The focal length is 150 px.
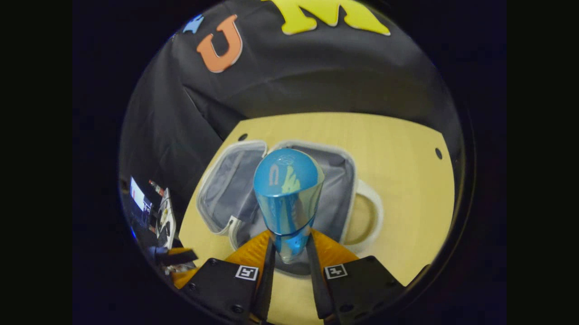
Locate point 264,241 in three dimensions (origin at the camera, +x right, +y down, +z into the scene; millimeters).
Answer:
(-20, 65, 119)

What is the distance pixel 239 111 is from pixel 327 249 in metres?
0.710

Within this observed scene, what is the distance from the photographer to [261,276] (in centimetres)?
7.3

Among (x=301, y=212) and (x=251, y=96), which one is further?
(x=251, y=96)

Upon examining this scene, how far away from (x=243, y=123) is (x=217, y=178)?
0.342m

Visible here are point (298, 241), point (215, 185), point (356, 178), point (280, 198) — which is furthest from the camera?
point (215, 185)

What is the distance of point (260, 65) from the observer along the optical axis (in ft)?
1.412

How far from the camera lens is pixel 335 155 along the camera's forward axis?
0.327m

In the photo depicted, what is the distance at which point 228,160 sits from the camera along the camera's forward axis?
0.477m

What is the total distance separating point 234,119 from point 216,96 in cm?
17.1

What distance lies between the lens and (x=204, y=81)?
444 millimetres

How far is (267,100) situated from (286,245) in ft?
2.157

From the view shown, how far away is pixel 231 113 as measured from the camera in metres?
0.619

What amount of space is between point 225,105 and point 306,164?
0.687m

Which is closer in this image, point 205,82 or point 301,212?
point 301,212

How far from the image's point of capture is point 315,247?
10.9 centimetres

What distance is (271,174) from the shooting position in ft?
0.241

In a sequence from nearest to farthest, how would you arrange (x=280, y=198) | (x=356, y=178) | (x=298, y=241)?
(x=280, y=198)
(x=298, y=241)
(x=356, y=178)

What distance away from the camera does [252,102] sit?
58.2 centimetres

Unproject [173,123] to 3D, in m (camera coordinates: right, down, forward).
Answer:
(-0.629, -0.336, 0.586)

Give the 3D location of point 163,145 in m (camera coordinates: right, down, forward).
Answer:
(-0.803, -0.231, 0.683)

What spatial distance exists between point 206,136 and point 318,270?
0.851 m

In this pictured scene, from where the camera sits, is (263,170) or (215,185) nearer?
(263,170)
